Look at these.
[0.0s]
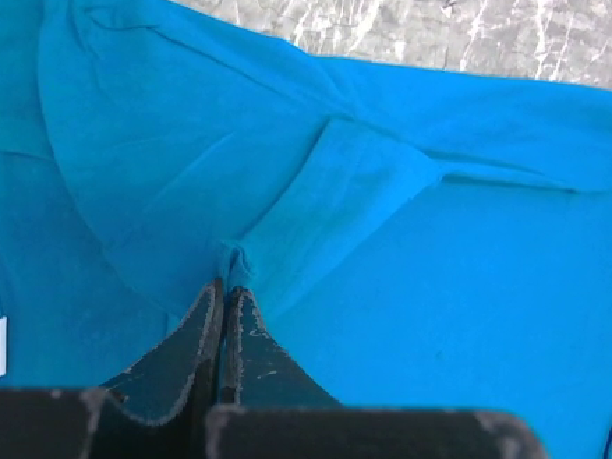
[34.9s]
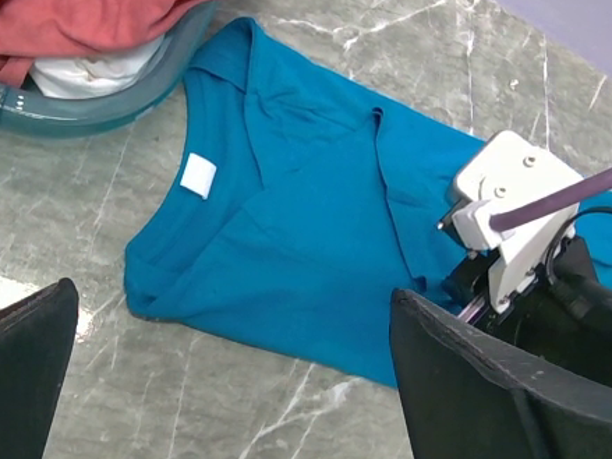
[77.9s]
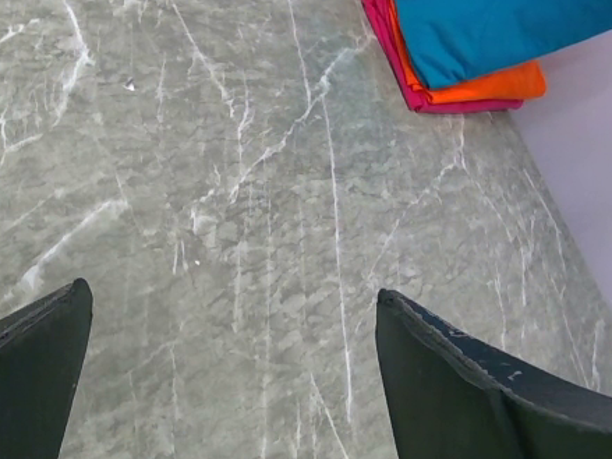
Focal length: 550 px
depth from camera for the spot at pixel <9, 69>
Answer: 15.0 inches.
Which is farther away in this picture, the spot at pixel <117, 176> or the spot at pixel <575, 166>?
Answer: The spot at pixel <575, 166>.
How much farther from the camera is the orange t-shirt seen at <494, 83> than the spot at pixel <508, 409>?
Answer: 25.3 inches.
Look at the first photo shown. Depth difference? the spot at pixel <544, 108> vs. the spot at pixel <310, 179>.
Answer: 4.1 inches.
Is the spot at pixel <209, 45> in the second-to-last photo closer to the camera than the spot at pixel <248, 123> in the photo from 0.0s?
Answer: No.
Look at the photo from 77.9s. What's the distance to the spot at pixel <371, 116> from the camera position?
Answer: 24.6 inches.
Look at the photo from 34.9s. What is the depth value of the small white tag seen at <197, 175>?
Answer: 14.8 inches.
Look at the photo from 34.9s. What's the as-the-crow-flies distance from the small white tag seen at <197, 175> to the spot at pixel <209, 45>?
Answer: 4.3 inches.
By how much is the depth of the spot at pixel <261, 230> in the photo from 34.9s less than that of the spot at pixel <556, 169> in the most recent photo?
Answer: 16.7 inches.
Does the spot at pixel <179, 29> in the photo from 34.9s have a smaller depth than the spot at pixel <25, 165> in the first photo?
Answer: No.
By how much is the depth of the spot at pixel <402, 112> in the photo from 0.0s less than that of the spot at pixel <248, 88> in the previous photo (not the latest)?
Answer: 3.3 inches.
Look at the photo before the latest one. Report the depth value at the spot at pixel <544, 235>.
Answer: 10.7 inches.
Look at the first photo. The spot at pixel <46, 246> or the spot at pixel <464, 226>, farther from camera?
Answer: The spot at pixel <464, 226>.
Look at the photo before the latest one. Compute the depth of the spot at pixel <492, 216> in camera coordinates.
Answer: 9.8 inches.
